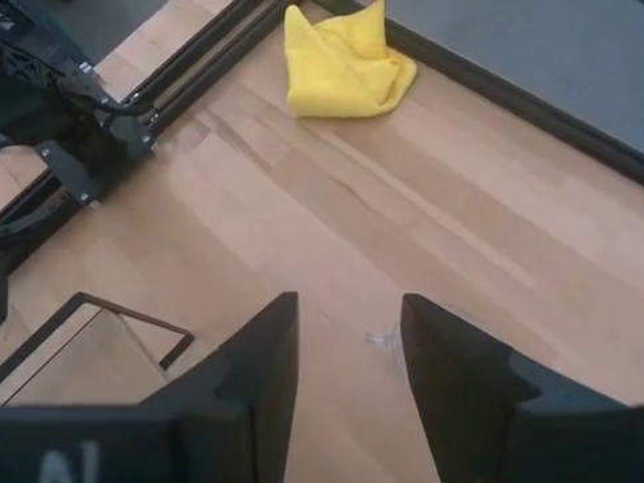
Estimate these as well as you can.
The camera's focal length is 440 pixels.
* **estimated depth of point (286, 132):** 56 cm
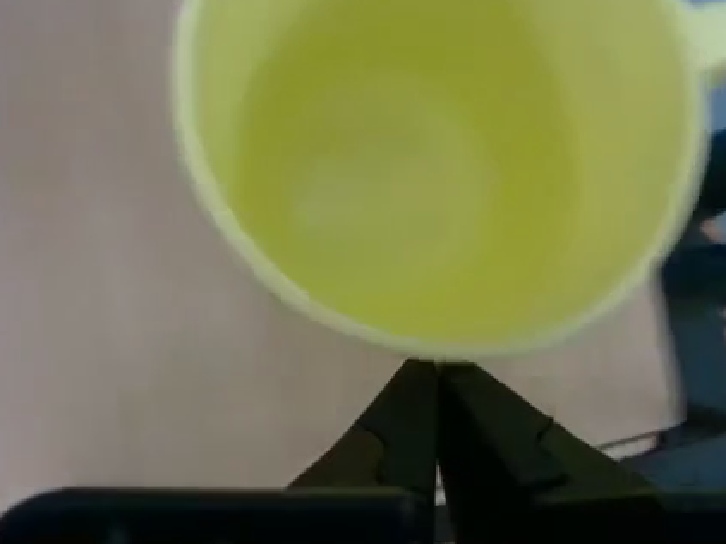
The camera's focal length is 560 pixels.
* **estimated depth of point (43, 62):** 30 cm
